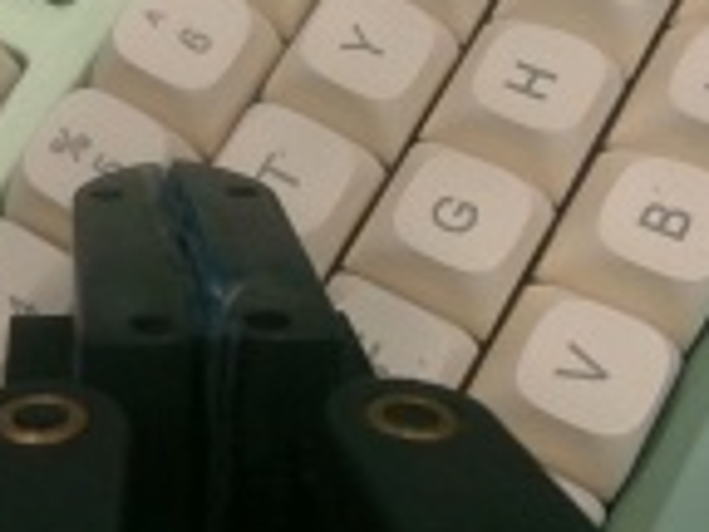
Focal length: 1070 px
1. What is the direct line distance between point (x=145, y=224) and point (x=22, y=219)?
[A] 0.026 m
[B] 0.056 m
A
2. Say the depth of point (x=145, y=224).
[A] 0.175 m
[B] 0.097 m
B
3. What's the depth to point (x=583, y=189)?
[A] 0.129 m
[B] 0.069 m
A
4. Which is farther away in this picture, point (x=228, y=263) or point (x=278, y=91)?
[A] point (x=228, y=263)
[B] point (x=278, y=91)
B
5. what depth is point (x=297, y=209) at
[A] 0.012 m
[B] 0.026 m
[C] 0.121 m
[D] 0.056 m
C
